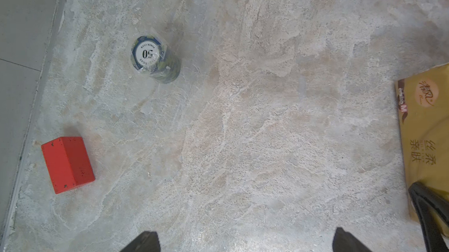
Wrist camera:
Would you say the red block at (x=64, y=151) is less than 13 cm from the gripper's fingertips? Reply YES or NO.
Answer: NO
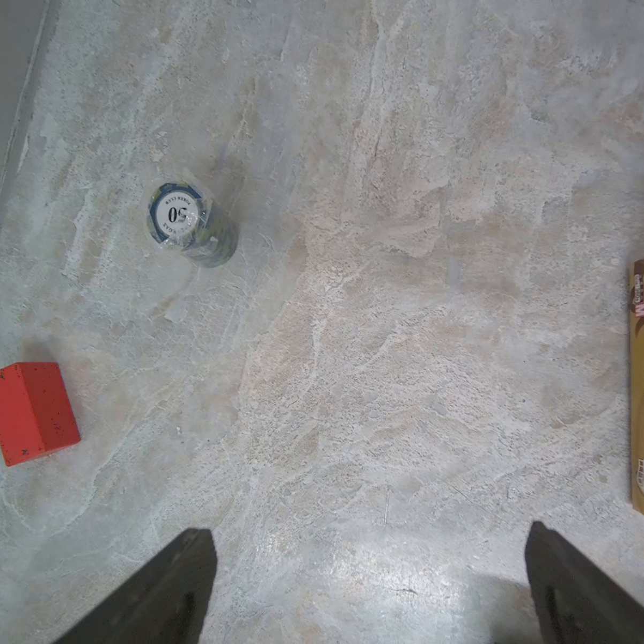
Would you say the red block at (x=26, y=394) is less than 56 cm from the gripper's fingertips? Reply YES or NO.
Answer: YES
